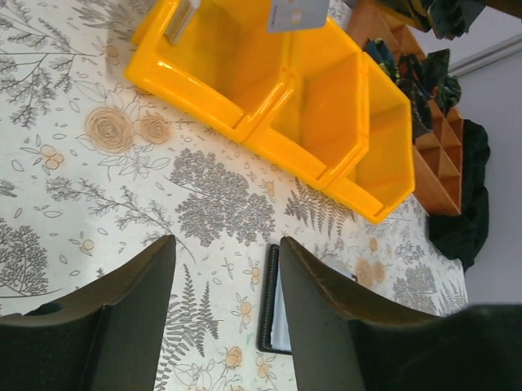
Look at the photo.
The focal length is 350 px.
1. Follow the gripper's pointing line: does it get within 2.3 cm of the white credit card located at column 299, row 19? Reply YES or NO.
NO
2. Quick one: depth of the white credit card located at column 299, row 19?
28.5 cm
